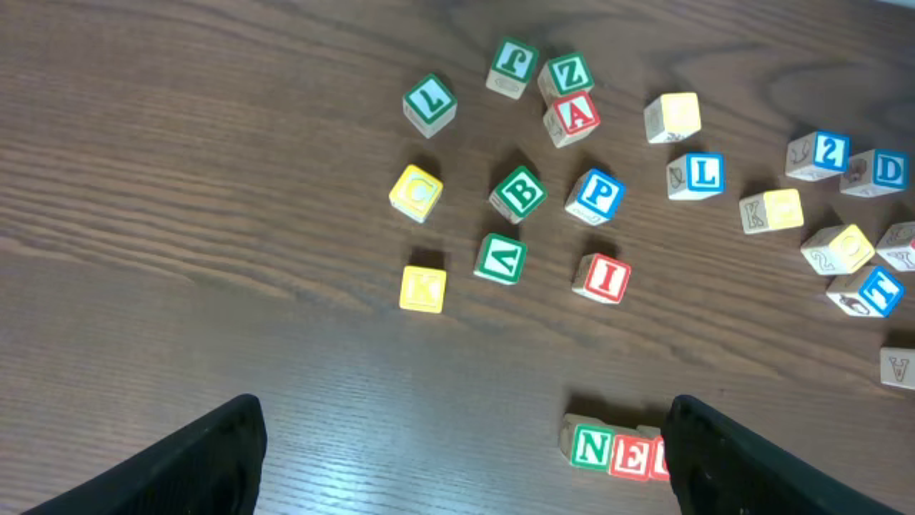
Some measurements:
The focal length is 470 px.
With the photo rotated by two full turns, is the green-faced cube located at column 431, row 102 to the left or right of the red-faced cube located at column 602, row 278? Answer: left
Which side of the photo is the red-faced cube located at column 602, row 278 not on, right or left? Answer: left
